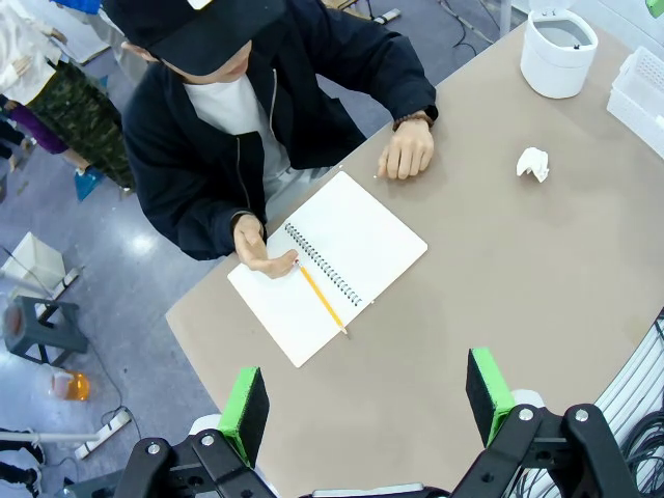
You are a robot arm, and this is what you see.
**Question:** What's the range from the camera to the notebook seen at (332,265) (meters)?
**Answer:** 0.606 meters

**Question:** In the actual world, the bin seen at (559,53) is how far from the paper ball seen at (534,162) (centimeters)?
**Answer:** 21.0 centimeters

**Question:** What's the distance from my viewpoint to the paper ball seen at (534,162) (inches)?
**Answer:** 21.8 inches

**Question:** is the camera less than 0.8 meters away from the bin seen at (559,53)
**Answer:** Yes

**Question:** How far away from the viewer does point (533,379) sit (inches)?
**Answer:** 18.8 inches

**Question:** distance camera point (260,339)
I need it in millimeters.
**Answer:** 597 millimeters

